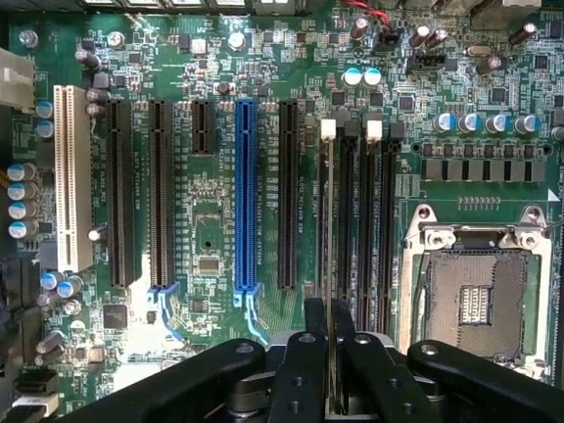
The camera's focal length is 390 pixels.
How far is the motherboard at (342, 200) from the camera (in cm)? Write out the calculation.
True size ≈ 26.4 cm
Endpoints: (34, 213), (563, 191)
Apparent size = sqrt((563 - 34)^2 + (213 - 191)^2) = 529 px
Depth = focal length * true size / apparent size = 390 * 26.4 / 529 = 19.5 cm
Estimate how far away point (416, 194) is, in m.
0.192
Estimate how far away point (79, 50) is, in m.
0.175
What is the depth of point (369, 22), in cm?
18.5
